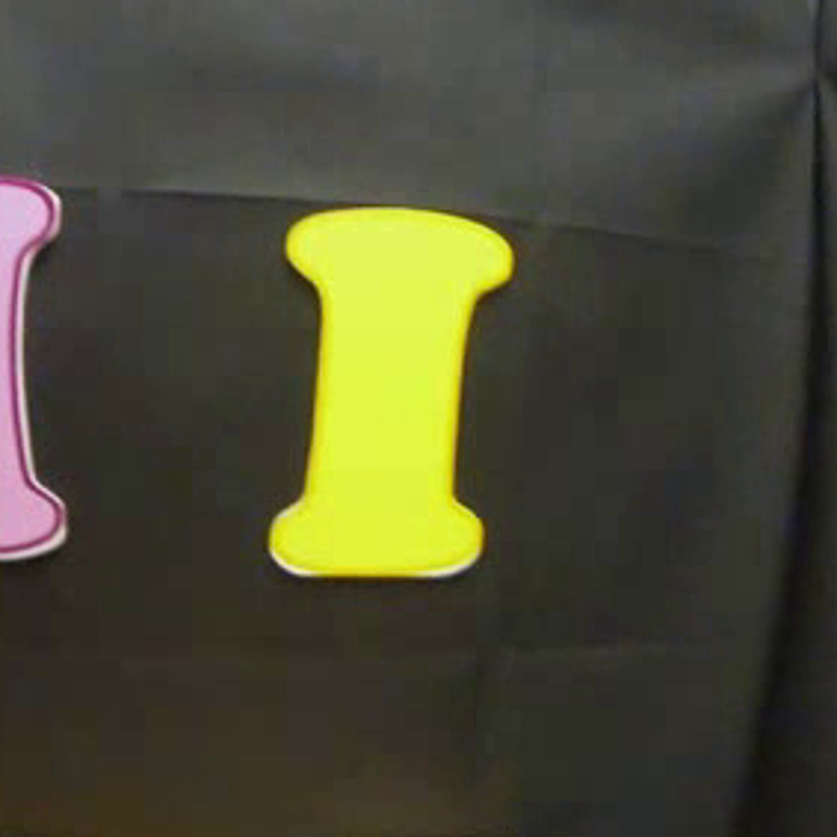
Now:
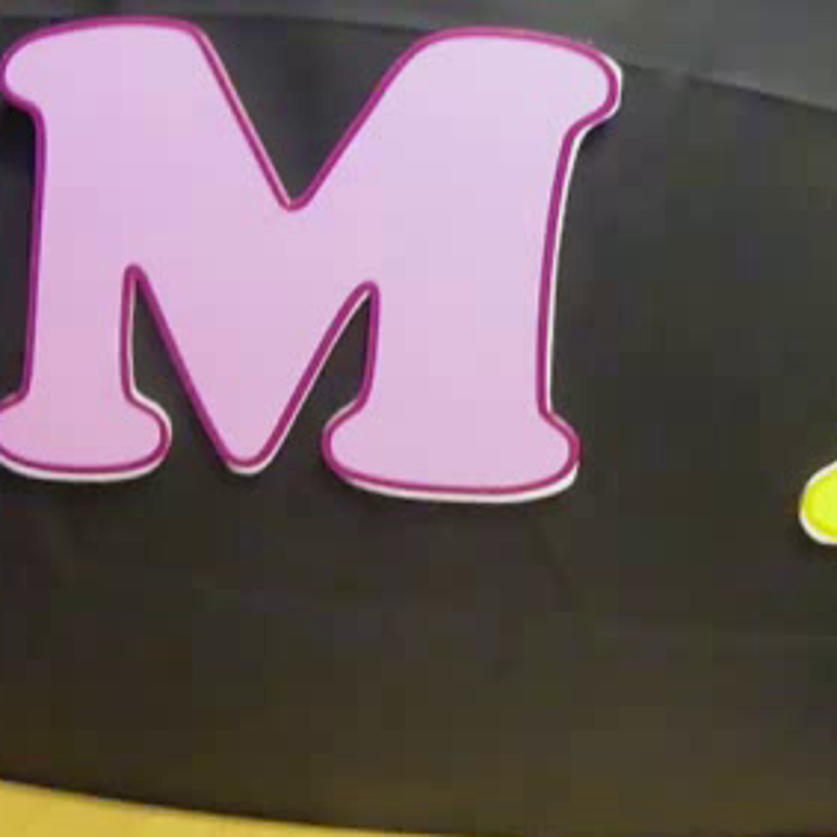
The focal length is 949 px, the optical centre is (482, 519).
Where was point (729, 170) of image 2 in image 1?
[169, 263]
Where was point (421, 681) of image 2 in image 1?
out of view
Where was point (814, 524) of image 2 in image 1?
[287, 559]
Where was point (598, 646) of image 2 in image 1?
[120, 676]
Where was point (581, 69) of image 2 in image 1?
[27, 201]
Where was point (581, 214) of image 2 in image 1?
[38, 320]
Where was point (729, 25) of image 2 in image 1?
[163, 135]
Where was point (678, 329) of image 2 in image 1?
[131, 403]
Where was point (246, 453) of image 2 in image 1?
out of view
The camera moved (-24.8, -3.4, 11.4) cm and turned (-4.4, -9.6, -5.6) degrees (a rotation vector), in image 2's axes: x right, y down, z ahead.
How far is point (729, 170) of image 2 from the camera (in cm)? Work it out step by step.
In image 1: (169, 263)
Lens distortion: too large to triangulate
Depth: about 52.9 cm
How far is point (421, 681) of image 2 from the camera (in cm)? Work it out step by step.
In image 1: out of view, so can't triangulate
Depth: about 62.4 cm
